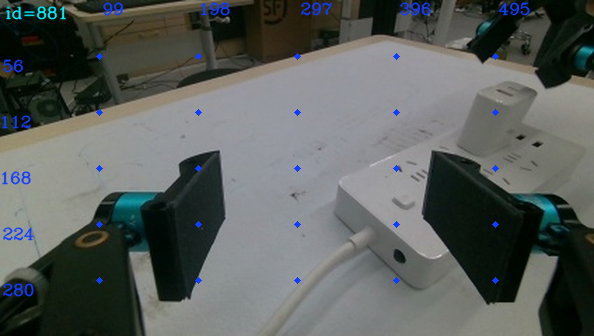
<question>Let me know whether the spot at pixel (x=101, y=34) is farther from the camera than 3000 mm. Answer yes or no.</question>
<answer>no</answer>
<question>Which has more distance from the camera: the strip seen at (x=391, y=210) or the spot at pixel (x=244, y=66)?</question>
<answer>the spot at pixel (x=244, y=66)</answer>
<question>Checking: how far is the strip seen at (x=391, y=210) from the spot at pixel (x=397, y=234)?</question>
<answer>20 mm</answer>
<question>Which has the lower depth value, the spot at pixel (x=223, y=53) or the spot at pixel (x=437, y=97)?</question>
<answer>the spot at pixel (x=437, y=97)</answer>
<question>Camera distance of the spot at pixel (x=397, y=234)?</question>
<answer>185 mm</answer>
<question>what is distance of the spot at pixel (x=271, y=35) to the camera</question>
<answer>2556 mm</answer>
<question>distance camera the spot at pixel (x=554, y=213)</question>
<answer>72 mm</answer>
